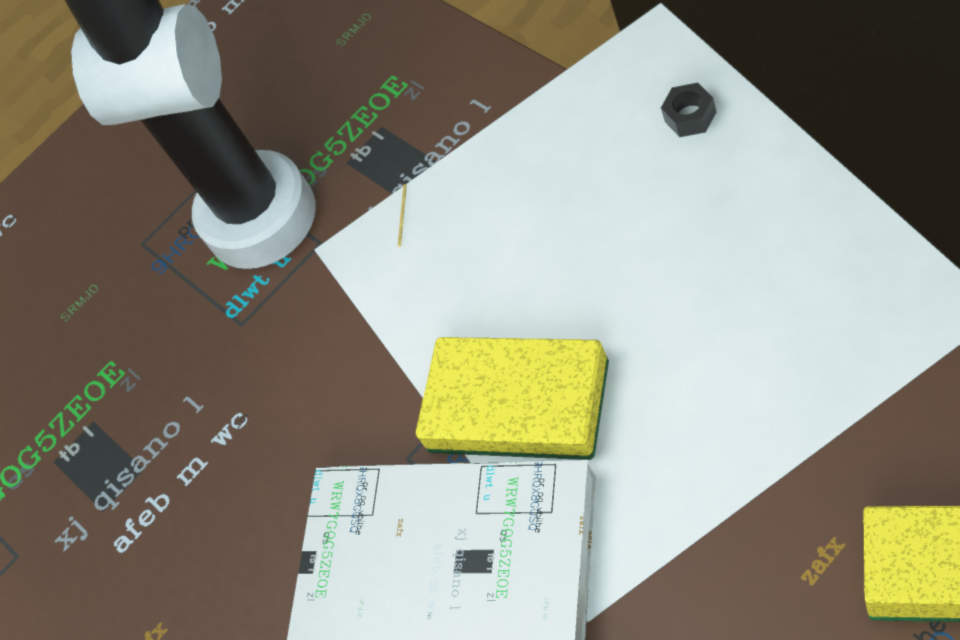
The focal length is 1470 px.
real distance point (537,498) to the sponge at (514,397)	7.2 cm
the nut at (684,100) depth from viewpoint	103.5 cm
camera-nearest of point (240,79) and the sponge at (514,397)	the sponge at (514,397)
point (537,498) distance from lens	89.4 cm
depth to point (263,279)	107.4 cm
